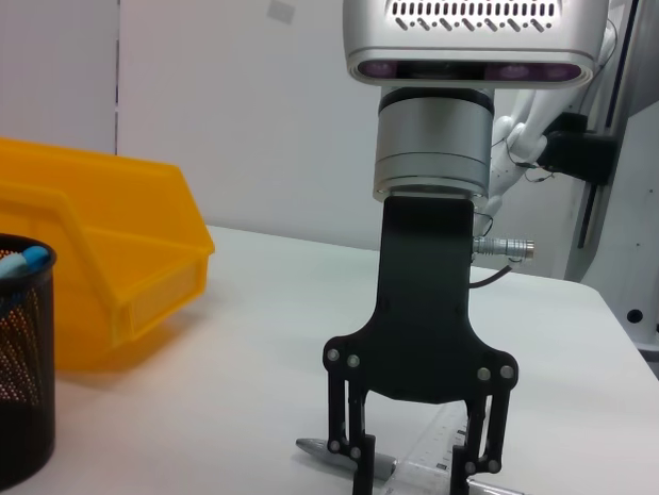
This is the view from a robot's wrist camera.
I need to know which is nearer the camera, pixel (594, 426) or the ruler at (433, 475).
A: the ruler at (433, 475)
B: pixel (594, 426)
A
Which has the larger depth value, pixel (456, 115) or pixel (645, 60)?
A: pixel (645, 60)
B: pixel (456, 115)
A
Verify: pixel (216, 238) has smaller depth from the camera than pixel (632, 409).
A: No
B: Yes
A
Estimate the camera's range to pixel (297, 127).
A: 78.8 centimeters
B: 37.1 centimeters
A
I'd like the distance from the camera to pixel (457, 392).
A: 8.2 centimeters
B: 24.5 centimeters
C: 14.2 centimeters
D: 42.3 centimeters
B
